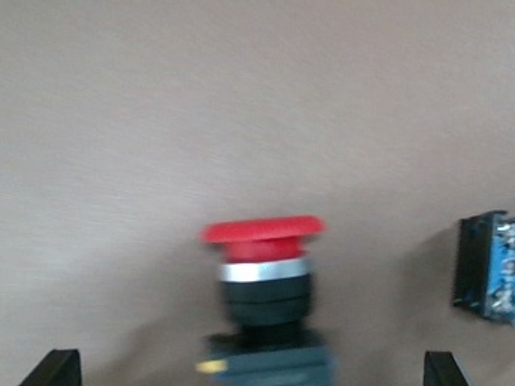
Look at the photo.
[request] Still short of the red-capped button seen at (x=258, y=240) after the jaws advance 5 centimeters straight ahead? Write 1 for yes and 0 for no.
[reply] 0
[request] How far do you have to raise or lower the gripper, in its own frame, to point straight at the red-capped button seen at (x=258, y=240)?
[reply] up 3.1 centimeters
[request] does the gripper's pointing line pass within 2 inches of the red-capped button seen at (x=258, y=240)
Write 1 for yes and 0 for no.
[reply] 1
